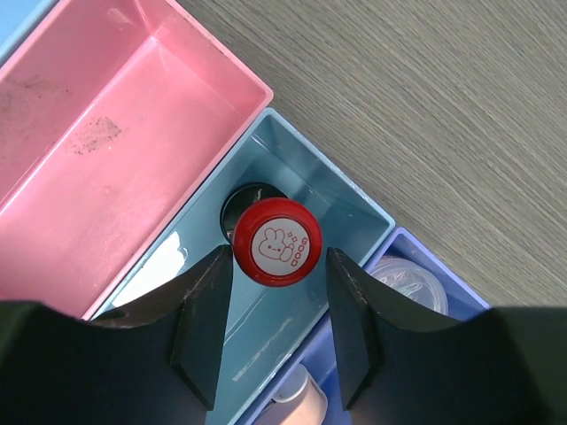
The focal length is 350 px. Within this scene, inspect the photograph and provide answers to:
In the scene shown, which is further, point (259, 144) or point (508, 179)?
point (508, 179)

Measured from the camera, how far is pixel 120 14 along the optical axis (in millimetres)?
150

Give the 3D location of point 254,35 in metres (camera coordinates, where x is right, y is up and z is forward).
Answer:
(-0.017, 0.101, 0.197)

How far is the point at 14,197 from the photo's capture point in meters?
0.181

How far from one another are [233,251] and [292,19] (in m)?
0.145

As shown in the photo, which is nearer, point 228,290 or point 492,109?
point 228,290

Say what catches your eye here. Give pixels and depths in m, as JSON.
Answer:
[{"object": "purple bin", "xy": [465, 305], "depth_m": 0.174}, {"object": "red round stamp", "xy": [275, 242], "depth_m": 0.132}, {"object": "pink bin", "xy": [115, 133], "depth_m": 0.188}]

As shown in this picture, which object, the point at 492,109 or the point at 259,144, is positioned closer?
the point at 259,144

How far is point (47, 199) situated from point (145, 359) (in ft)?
0.545

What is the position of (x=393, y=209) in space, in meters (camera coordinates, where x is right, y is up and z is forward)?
(0.072, 0.002, 0.229)

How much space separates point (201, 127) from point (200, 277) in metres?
0.116

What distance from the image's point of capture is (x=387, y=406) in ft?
0.232

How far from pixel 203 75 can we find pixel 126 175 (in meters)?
0.070

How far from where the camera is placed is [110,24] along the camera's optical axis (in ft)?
0.490

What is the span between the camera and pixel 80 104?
174mm

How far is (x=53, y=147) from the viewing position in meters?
0.181

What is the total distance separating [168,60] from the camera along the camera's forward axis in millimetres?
189

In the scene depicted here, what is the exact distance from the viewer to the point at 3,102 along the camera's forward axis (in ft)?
0.411
